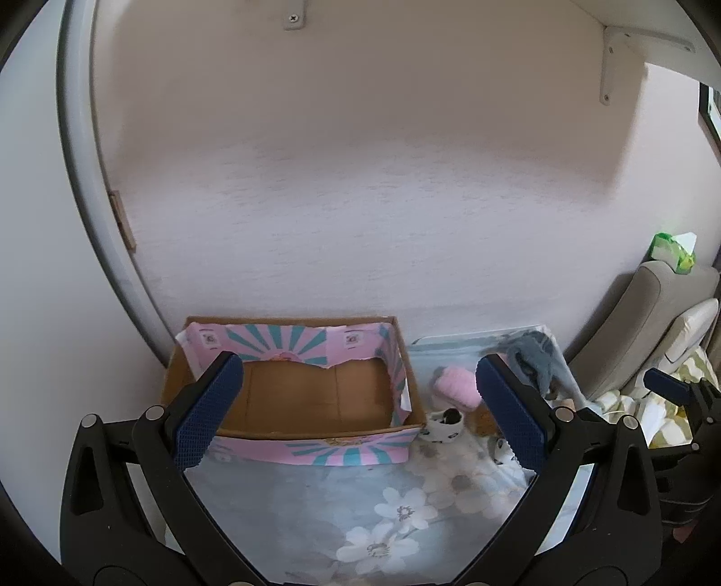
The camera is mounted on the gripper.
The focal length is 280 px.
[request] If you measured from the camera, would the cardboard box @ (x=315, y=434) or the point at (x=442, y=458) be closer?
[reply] the cardboard box @ (x=315, y=434)
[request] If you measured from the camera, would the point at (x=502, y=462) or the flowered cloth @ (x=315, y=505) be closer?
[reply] the flowered cloth @ (x=315, y=505)
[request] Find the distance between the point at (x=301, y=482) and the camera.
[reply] Around 313 mm.
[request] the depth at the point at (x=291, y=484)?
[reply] About 308 mm from the camera.
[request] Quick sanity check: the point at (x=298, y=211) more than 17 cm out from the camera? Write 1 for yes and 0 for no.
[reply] 1
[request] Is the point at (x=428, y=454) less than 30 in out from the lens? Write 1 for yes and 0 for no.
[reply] 1
